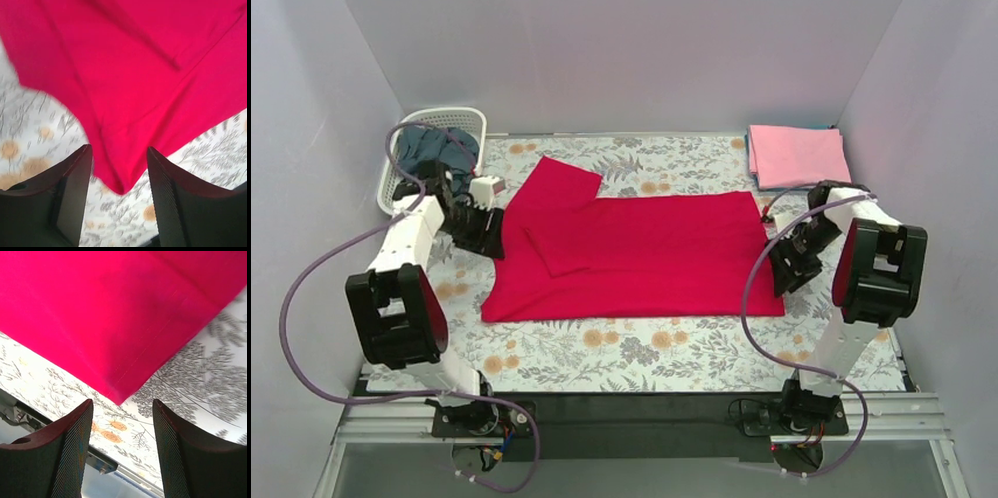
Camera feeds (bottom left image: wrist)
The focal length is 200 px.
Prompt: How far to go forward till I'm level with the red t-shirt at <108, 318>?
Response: 3.3 cm.

